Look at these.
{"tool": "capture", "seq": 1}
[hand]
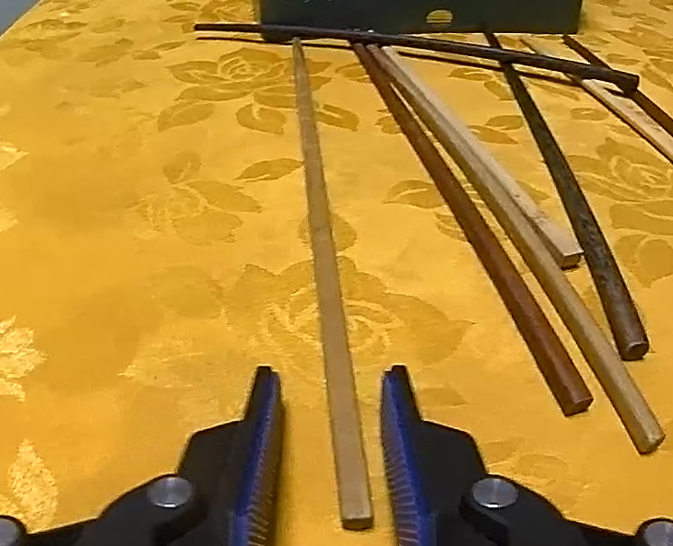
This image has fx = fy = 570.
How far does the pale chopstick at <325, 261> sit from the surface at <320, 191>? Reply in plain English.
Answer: I'd say 3.5 cm.
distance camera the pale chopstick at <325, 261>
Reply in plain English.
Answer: 16.7 cm, roughly.
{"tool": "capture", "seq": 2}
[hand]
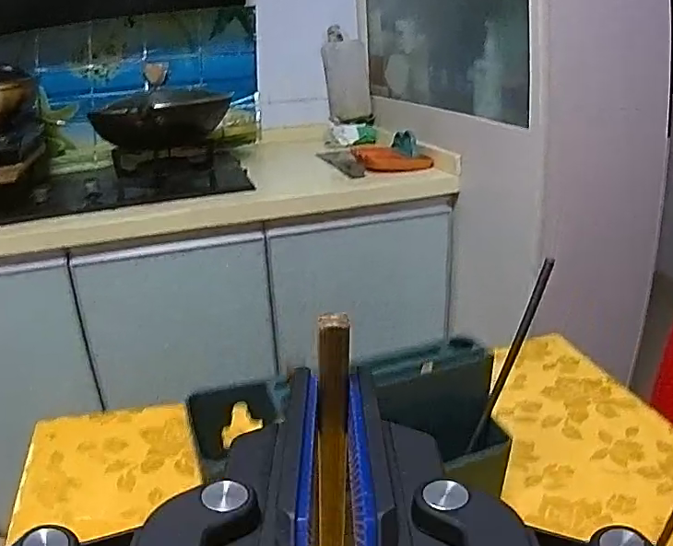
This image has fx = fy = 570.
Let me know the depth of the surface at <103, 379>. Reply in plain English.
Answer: Approximately 102.8 cm.
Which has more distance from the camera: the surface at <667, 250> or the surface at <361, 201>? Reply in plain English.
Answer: The farther one is the surface at <667, 250>.
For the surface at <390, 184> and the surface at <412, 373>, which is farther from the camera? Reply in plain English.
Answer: Farther: the surface at <390, 184>
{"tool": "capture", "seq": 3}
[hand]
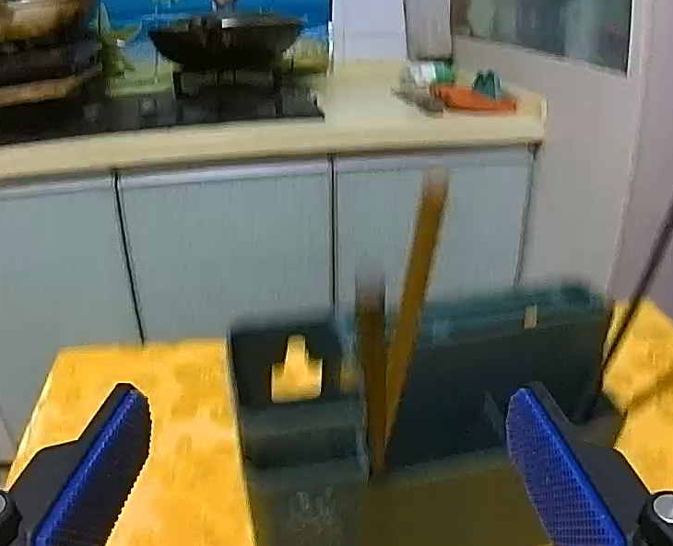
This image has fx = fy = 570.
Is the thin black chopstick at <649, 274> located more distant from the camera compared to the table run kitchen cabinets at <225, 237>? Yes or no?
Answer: No
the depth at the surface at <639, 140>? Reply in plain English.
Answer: Depth: 71.5 cm.
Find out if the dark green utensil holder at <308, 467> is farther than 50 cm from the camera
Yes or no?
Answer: No
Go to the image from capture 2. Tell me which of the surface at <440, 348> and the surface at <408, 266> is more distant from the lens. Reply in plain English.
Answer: The surface at <408, 266>.
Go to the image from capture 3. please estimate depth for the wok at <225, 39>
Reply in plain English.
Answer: 93.8 cm.
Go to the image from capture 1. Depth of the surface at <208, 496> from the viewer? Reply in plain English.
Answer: 7.8 cm or so.
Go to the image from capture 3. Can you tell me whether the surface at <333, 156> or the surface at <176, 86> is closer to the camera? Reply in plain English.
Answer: The surface at <333, 156> sits closer.
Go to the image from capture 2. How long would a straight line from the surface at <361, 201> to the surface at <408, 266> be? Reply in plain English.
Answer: 17.8 cm or so.
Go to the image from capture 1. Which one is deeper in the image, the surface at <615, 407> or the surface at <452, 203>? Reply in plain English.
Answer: The surface at <452, 203>, by depth.
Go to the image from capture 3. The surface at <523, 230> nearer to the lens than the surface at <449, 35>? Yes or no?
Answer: Yes
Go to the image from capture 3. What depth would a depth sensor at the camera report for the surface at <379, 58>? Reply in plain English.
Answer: 141.1 cm from the camera.
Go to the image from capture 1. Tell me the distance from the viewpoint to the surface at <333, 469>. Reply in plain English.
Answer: The depth is 11.9 cm.
